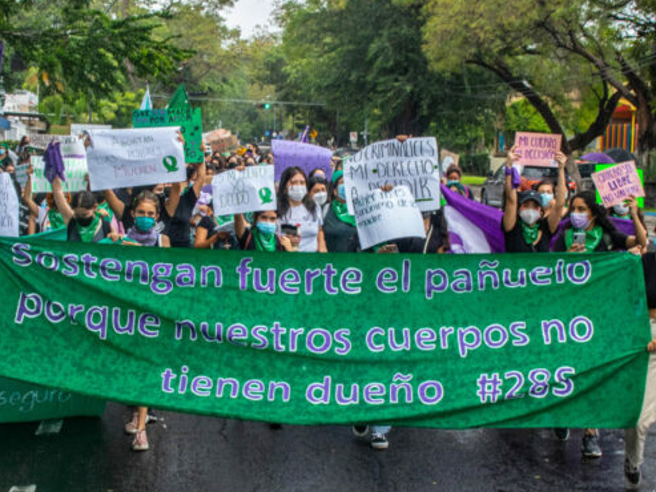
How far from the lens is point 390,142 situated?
7.46 metres

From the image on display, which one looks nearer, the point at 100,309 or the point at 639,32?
the point at 100,309

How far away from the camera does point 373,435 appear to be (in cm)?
676

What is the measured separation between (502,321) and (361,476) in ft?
4.11

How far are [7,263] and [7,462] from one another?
1.31 metres

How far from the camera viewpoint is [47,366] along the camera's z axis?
5.70 metres

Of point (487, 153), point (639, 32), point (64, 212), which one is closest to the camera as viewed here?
point (64, 212)

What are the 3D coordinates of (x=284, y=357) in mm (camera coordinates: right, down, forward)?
(-251, 634, 5796)

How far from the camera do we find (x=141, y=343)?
19.0 feet

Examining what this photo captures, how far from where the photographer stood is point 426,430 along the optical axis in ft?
23.7

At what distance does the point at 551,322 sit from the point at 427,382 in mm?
796

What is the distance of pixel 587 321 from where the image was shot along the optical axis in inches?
231

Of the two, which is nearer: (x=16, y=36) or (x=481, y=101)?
(x=16, y=36)

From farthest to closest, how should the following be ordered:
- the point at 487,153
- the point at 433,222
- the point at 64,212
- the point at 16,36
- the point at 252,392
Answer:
the point at 487,153 → the point at 16,36 → the point at 433,222 → the point at 64,212 → the point at 252,392

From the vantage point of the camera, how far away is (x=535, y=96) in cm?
3856

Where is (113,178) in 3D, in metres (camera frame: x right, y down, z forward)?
(-1.67, -0.53, 7.92)

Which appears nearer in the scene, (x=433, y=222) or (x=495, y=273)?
(x=495, y=273)

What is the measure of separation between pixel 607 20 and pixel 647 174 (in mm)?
6100

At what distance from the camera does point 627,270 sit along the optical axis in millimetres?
5899

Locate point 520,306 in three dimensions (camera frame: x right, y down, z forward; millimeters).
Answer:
(1107, 349, 5909)

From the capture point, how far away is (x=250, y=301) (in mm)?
5917

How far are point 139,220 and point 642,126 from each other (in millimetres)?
31995

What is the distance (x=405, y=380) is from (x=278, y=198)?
2.26 meters
